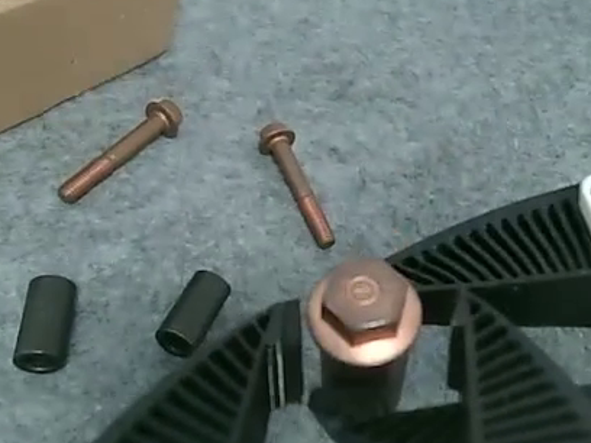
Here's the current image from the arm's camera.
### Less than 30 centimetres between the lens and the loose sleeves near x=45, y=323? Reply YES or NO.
YES.

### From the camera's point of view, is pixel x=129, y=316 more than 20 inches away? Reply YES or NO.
NO.

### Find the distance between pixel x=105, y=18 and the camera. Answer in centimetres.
27.3 centimetres.

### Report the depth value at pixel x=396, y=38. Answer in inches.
14.1 inches.

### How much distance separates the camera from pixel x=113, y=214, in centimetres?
25.0 centimetres.

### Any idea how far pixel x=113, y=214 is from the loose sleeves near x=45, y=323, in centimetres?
4.9 centimetres.

